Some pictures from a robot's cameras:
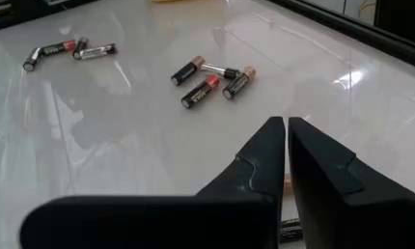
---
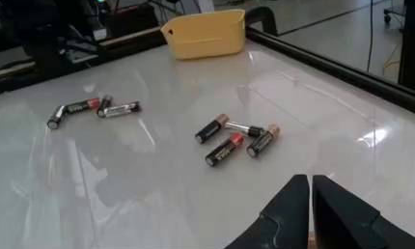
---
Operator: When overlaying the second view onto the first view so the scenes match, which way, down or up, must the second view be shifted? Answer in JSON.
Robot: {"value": "up"}
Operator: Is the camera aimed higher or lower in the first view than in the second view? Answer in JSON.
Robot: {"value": "lower"}
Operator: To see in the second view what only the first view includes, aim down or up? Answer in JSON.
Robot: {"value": "down"}
